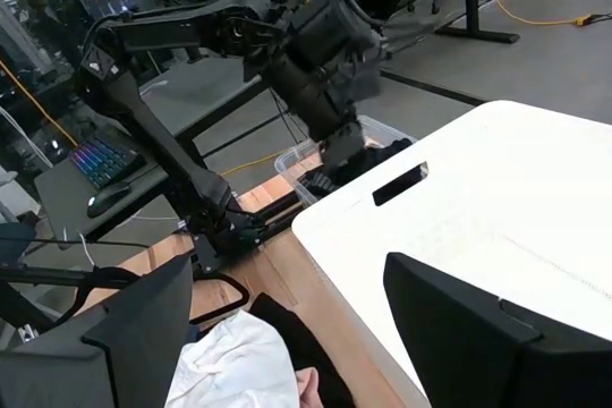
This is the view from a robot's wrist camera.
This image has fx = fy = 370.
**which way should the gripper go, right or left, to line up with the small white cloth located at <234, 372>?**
left

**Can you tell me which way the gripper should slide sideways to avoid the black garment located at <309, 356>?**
left

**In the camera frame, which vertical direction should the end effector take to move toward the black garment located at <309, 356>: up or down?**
down

